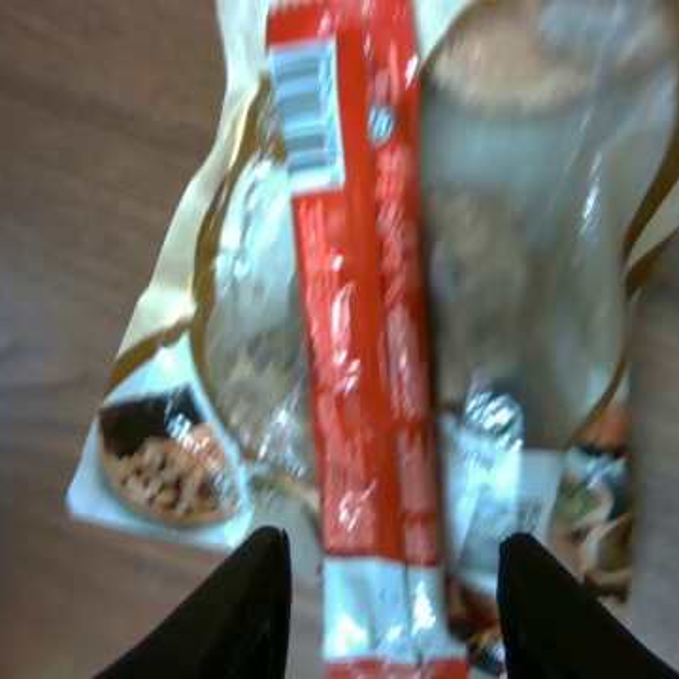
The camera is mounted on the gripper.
The packet at (600,104) has a depth from the camera of twelve centimetres.
Depth aside, aligning with the packet at (600,104) needs a move of four centimetres to the right and six centimetres up.
